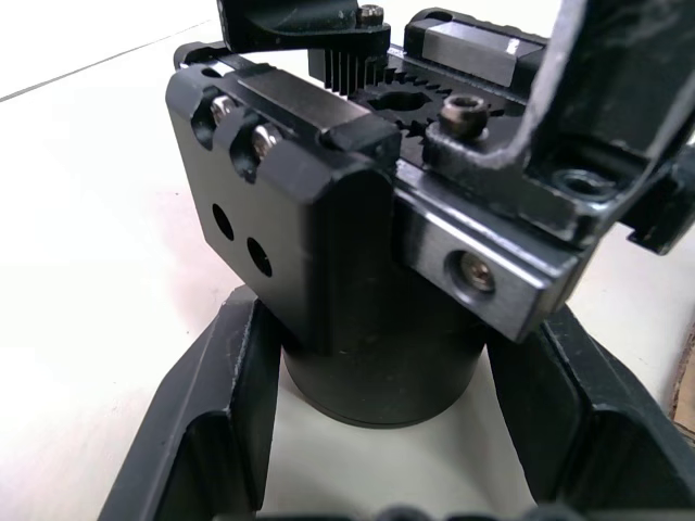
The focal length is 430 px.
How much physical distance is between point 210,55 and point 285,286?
4.2 centimetres

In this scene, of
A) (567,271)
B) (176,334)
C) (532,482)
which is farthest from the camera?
(176,334)

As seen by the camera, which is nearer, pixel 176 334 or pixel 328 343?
pixel 328 343

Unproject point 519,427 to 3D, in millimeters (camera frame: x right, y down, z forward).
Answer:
(30, 29, 73)

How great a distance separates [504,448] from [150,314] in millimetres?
89

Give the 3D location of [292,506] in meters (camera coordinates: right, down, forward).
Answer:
(-0.010, 0.047, 0.080)

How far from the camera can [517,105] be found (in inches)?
2.59

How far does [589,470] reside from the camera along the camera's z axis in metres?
0.06

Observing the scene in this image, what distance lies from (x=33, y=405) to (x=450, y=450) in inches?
3.54

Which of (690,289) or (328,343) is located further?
(690,289)

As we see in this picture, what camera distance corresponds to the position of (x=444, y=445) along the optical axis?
0.09m

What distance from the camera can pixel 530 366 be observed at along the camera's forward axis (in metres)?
0.07

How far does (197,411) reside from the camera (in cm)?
5.7

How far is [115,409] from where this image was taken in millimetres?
91

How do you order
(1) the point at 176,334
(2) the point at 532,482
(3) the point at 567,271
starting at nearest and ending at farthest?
(3) the point at 567,271 < (2) the point at 532,482 < (1) the point at 176,334

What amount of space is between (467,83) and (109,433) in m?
0.10

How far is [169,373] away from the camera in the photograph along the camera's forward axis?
0.06 meters

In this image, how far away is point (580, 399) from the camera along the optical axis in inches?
2.32

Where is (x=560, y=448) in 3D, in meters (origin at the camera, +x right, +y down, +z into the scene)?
(0.032, 0.028, 0.062)

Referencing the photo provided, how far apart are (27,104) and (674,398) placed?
10.02 inches

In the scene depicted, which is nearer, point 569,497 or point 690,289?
point 569,497

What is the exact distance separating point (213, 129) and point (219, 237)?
0.057 feet

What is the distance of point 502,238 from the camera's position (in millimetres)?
50
